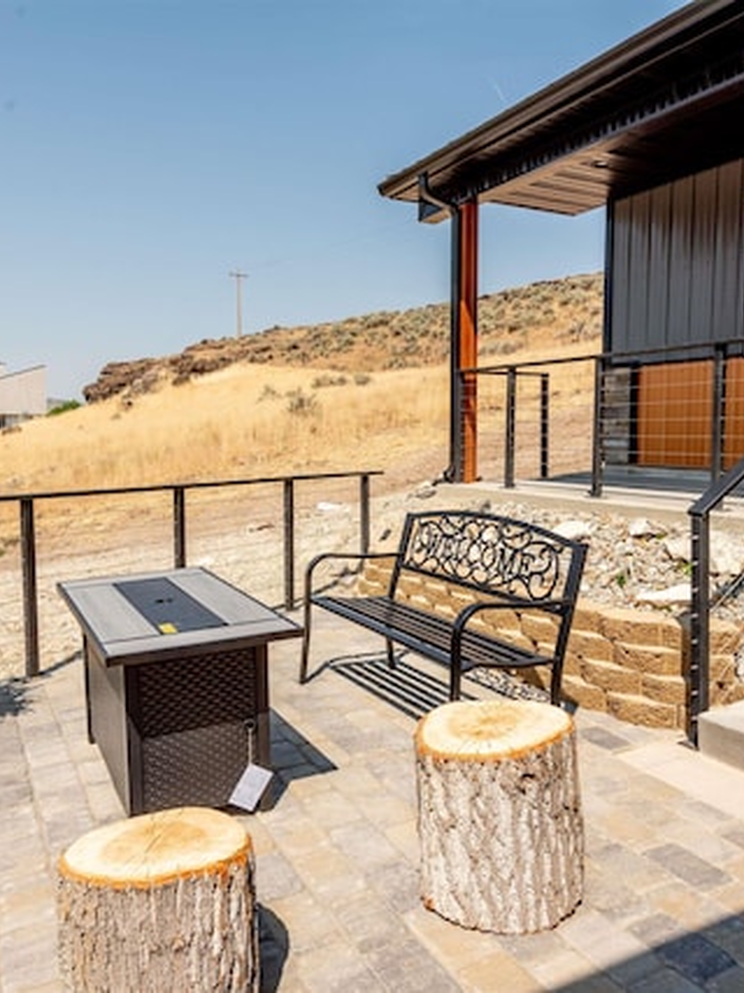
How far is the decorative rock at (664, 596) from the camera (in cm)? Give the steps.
Edge pixels: (637, 603), (692, 592)
Actual span ≈ 28.3 cm
Span in the image = √((692 − 637)² + (603 − 592)²) = 56 px
Focal length ≈ 760 px
Distance = focal length × actual span / span in the image = 760 × 28.3 / 56 = 384.1 cm
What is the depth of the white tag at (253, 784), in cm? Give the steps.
Edge pixels: (263, 766), (239, 810)
Actual span ≈ 18.1 cm
Span in the image = √((263 − 239)² + (810 − 766)²) = 50 px
Distance = focal length × actual span / span in the image = 760 × 18.1 / 50 = 275.1 cm
